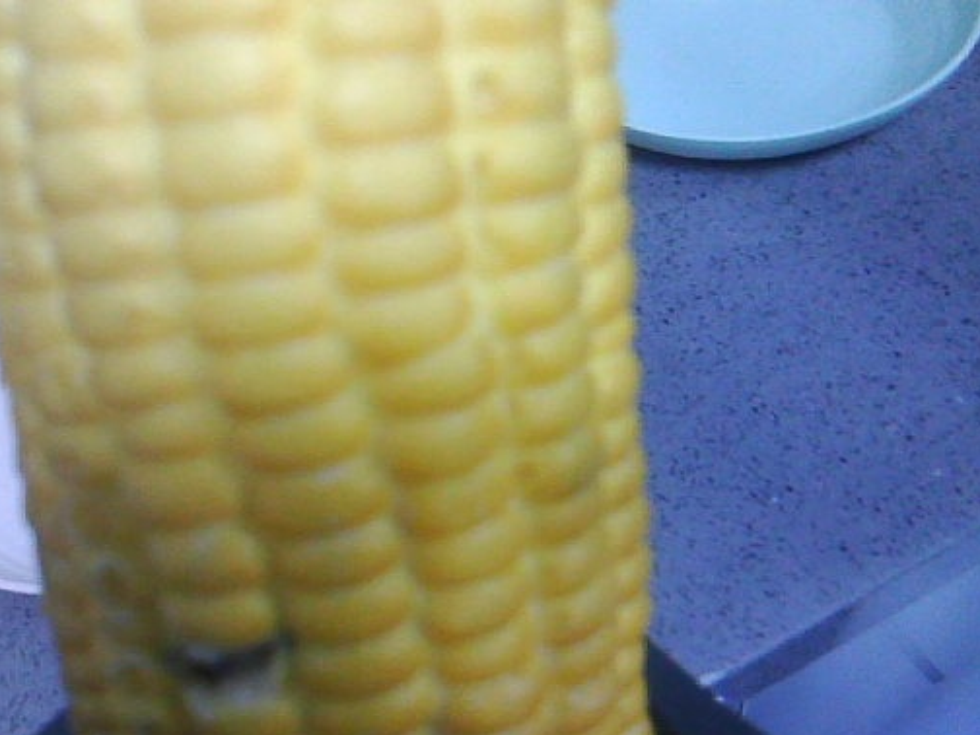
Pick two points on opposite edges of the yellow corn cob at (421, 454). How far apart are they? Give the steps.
True size ≈ 4.6 cm
Edge pixels: (28, 478), (639, 442)
Size in pixels = √((639 − 28)² + (478 − 442)²) = 612 px
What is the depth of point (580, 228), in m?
0.066
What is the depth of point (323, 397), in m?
0.061
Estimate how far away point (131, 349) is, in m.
0.060
